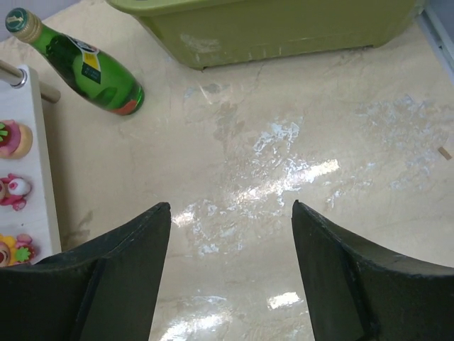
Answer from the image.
- the dark green bottle near x=92, y=71 approach-axis distance ahead of gripper: 22.1 centimetres
- the dark green bottle near x=92, y=71 lateral offset from the jaws: left 16.5 centimetres
